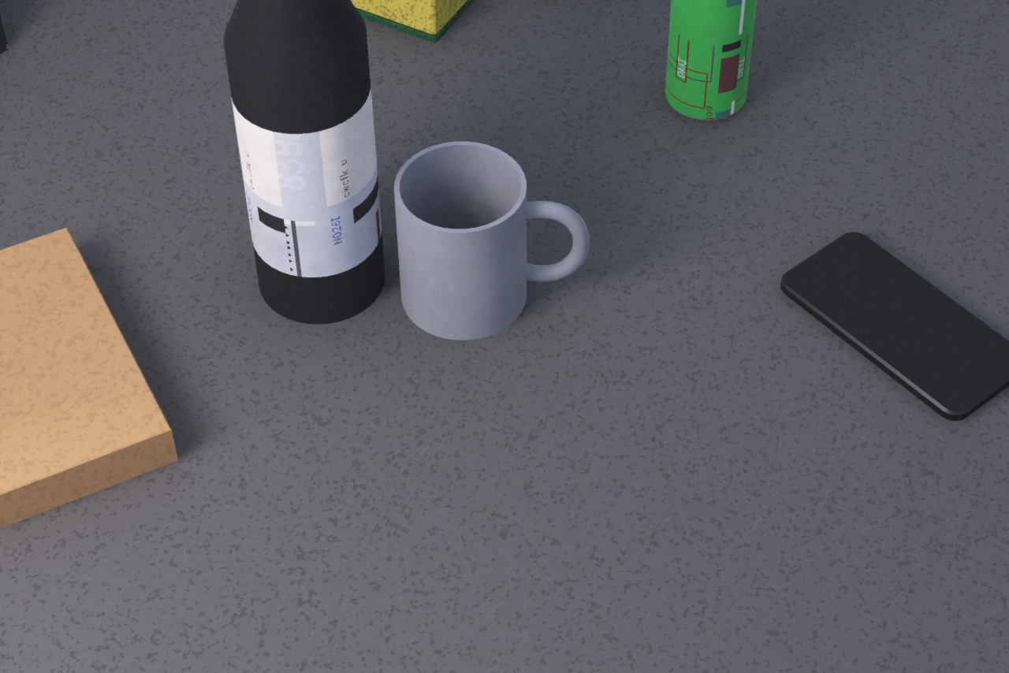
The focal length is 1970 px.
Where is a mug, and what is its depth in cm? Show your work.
Pixel: (473, 262)
Edges: (407, 160), (524, 303)
Span in the image = sqrt((524 - 407)^2 + (303 - 160)^2) = 185 px
Real span: about 11.0 cm
Distance = focal length * real span / span in the image = 1970 * 11.0 / 185 = 117.1 cm
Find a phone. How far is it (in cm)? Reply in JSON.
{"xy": [902, 325], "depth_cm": 114.4}
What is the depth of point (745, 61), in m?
1.25
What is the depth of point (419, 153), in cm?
112.7
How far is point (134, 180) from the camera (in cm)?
124.2
